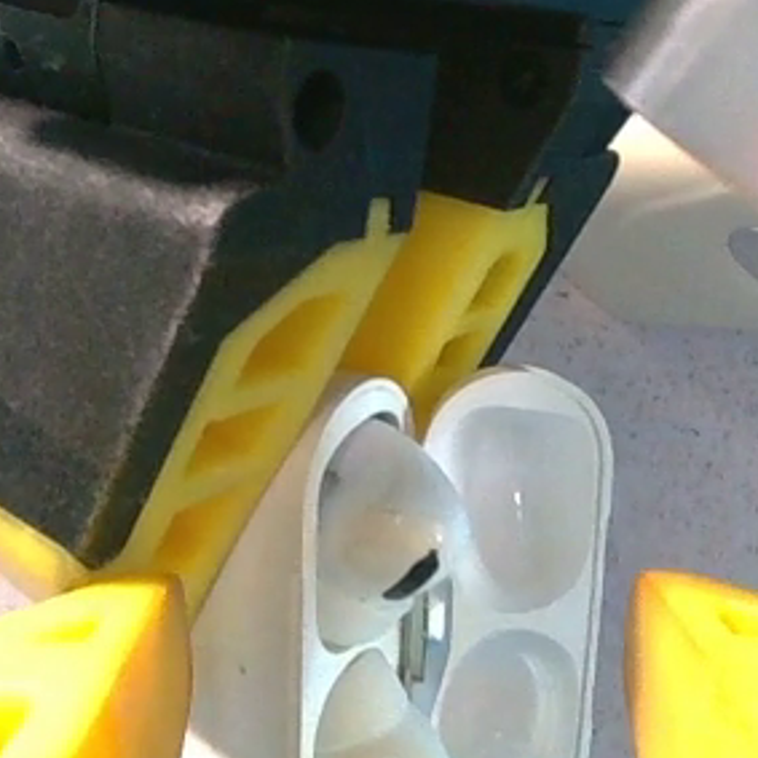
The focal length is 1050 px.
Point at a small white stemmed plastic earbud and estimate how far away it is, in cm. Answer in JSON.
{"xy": [392, 518], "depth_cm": 10.7}
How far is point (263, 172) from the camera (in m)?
0.077
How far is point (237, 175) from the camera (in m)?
0.077
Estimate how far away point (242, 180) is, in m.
0.076
